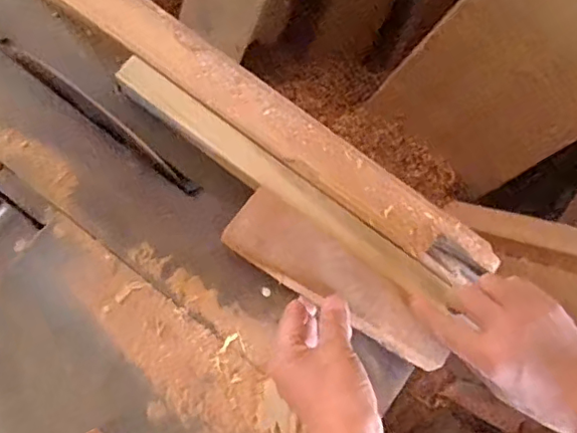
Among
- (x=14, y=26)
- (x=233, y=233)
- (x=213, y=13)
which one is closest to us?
(x=233, y=233)

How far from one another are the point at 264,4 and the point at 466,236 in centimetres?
73.1

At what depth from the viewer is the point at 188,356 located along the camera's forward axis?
566 millimetres

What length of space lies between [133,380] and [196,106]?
27.3 centimetres

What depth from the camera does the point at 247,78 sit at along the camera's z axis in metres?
0.580

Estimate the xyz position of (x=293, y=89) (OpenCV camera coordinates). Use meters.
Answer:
(0.009, -0.278, 1.247)

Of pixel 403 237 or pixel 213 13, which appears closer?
pixel 403 237

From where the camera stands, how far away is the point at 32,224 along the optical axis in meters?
0.584

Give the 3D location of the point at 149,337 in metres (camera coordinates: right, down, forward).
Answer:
(-0.137, 0.117, 0.566)

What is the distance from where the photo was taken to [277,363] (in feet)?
1.608

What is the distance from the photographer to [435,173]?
3.863 ft

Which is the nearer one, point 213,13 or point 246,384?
point 246,384

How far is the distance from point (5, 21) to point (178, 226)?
0.312 metres

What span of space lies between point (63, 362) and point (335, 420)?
281 millimetres

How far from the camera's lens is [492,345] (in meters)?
0.467

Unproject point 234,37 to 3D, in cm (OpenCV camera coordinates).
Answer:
(-11.5, -38.0, 119.4)

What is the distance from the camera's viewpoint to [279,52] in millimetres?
1211

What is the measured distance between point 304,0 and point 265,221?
76.2 centimetres

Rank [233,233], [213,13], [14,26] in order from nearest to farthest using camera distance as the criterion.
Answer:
[233,233] < [14,26] < [213,13]

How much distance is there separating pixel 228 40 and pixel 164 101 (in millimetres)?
695

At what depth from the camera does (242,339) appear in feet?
1.865

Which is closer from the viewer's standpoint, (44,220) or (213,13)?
(44,220)

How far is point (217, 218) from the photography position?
0.595 metres
